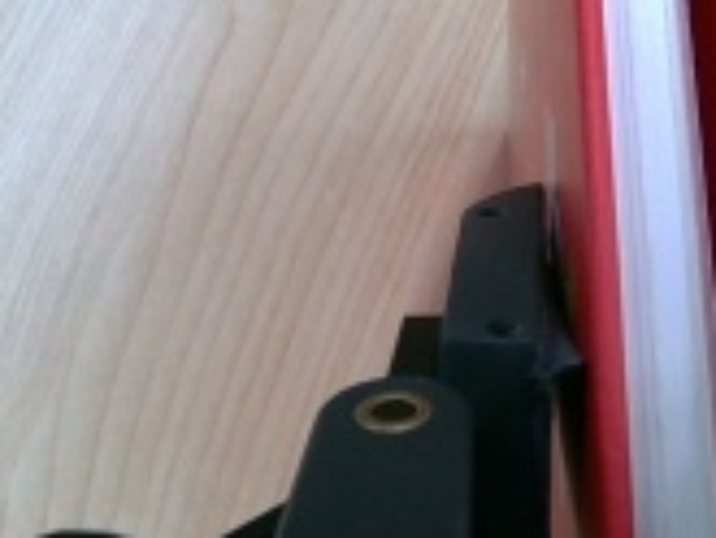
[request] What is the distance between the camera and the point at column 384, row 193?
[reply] 31.1 cm.
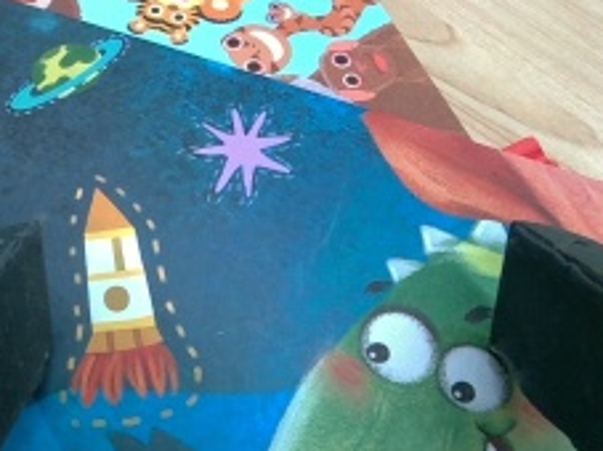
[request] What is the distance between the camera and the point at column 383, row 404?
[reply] 10.0 cm.
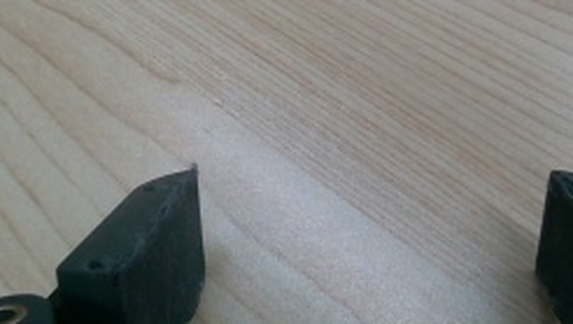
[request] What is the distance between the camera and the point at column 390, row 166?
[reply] 11.7 cm.
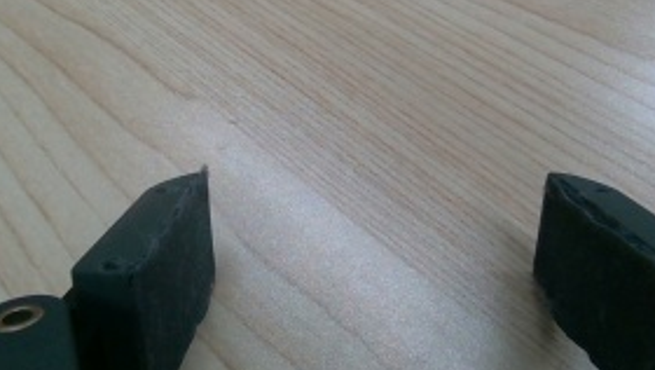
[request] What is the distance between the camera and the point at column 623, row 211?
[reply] 7.4 cm.
